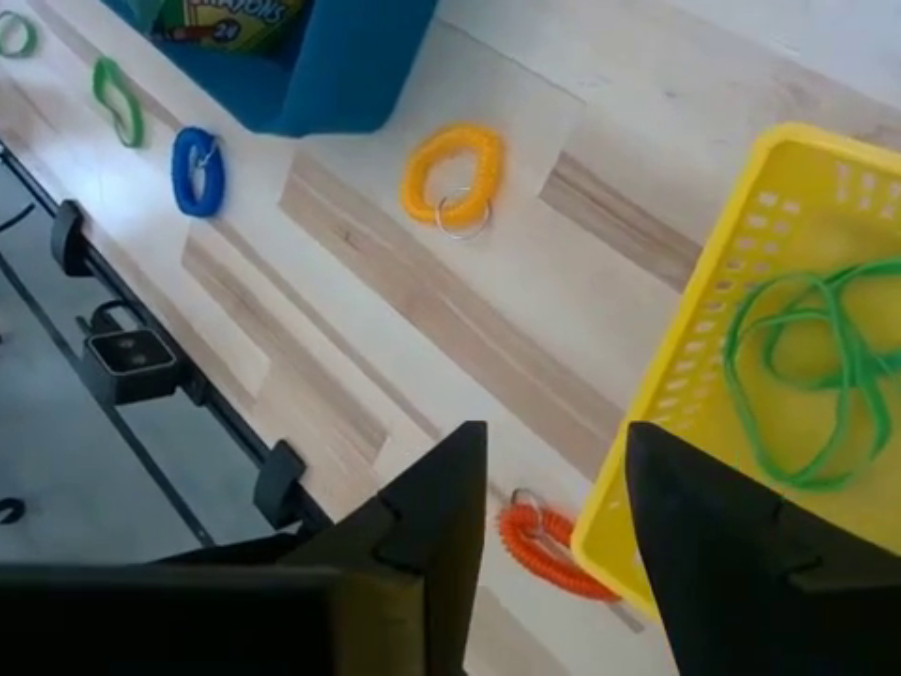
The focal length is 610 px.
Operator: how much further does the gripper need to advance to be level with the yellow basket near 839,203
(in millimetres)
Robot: 100 millimetres or so.
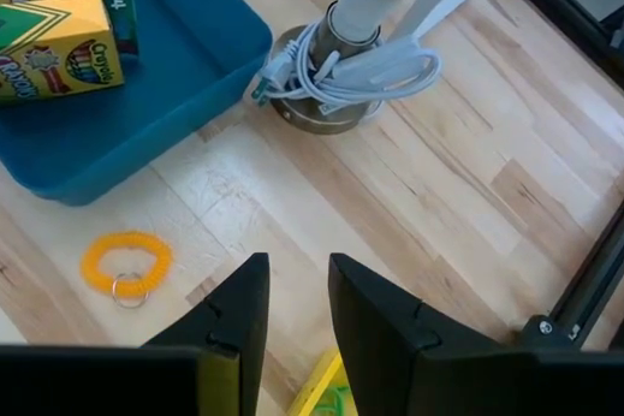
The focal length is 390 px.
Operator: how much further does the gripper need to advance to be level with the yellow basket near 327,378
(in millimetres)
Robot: 78 millimetres or so.
